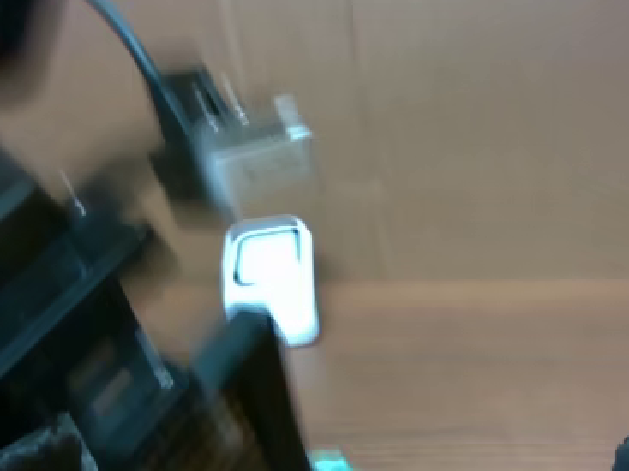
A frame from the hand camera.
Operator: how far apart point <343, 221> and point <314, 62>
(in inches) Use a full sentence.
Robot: The 3D distance between point <343, 221> and point <314, 62> comes to 7.1 inches.
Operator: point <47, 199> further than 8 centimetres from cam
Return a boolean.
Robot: True
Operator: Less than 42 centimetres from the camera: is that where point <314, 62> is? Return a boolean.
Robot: False
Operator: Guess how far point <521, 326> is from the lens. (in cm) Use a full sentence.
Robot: Point <521, 326> sits 50.0 centimetres from the camera.
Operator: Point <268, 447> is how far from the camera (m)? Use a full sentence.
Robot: Point <268, 447> is at a depth of 0.137 metres.
